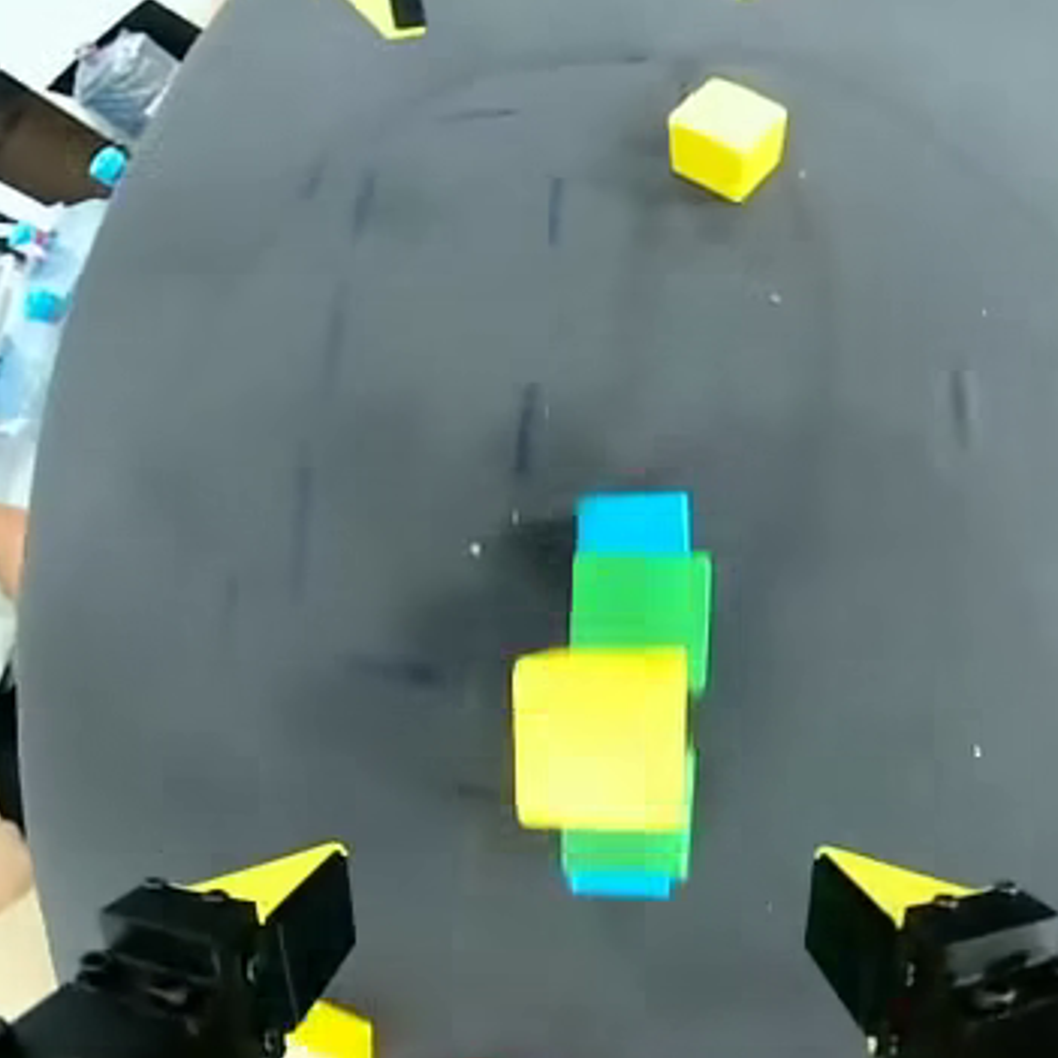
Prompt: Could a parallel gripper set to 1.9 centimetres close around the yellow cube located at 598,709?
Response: no

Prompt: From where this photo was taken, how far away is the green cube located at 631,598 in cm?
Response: 13.8 centimetres

